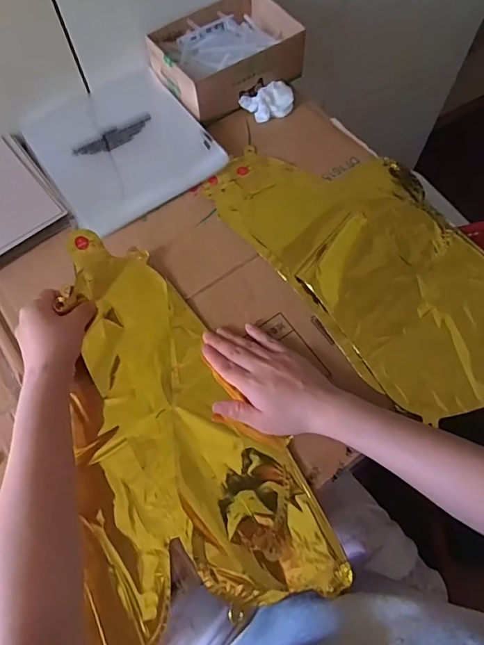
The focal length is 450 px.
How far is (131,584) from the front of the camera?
1.337ft

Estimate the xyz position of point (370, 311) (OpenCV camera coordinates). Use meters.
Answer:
(0.145, -0.013, 0.506)

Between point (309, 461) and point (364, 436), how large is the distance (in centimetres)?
6.3

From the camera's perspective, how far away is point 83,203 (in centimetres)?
56.8

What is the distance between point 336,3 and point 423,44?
561 mm

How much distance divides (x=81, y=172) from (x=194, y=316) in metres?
0.258

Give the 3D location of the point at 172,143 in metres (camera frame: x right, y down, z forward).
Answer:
(-0.094, -0.240, 0.604)

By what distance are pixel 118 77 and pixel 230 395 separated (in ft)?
1.707

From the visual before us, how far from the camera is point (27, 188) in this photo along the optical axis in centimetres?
57.2

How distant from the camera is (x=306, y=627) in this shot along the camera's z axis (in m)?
0.419

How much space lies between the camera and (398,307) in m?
0.510

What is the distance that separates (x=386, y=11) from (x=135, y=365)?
4.074 ft

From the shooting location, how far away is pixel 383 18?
1.216 meters

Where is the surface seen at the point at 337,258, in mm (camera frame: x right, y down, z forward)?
(111, -75, 523)

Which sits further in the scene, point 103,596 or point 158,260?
point 158,260

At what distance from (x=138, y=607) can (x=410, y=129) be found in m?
1.388

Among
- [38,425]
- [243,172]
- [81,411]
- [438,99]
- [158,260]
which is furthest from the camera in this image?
[438,99]

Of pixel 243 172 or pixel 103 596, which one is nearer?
pixel 103 596

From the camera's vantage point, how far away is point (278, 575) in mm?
410

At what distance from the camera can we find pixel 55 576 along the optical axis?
33.2cm

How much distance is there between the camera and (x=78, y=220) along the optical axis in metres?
0.554

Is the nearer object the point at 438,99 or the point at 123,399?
the point at 123,399

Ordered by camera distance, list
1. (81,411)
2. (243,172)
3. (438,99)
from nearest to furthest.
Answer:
(81,411) < (243,172) < (438,99)
